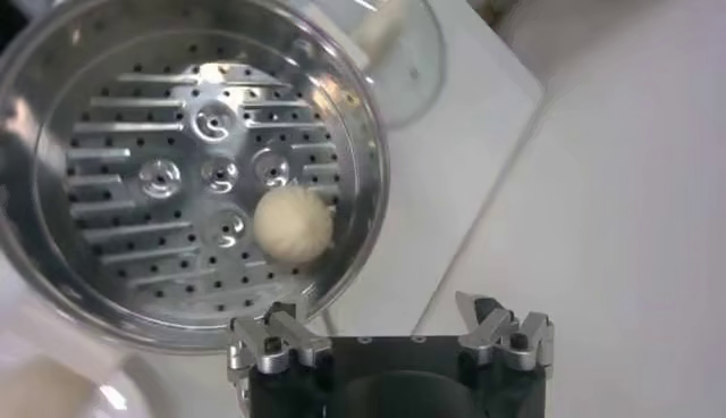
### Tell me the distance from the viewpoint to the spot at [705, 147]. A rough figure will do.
415 mm.

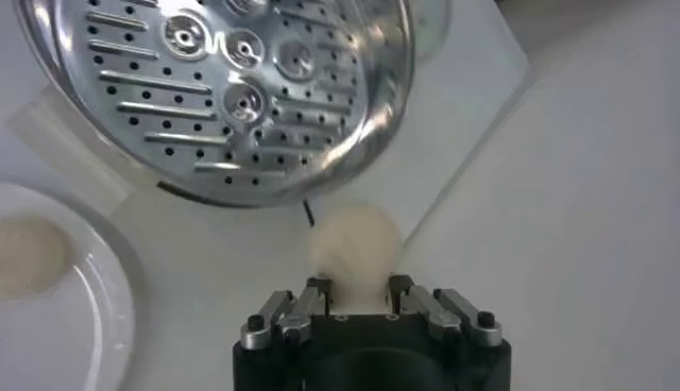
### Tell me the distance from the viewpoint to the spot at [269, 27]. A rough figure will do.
341 mm.

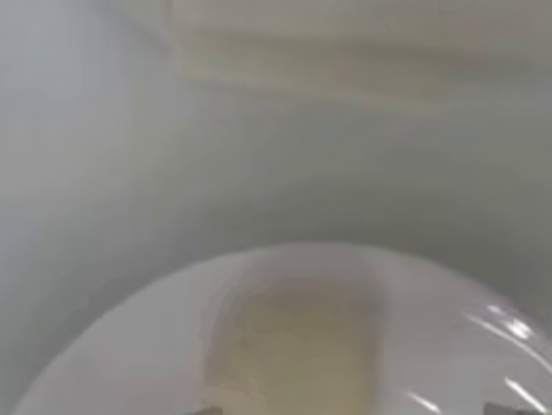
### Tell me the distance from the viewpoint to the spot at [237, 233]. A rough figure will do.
319 mm.

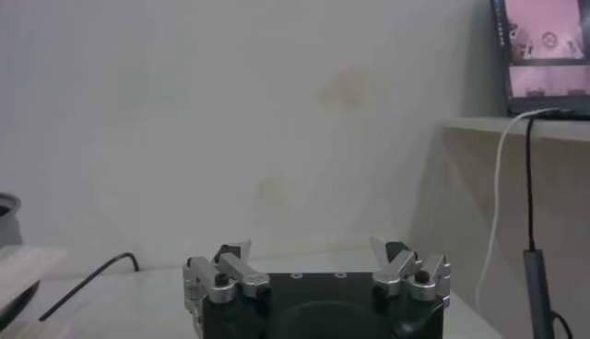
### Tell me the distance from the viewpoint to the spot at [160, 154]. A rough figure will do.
544 mm.

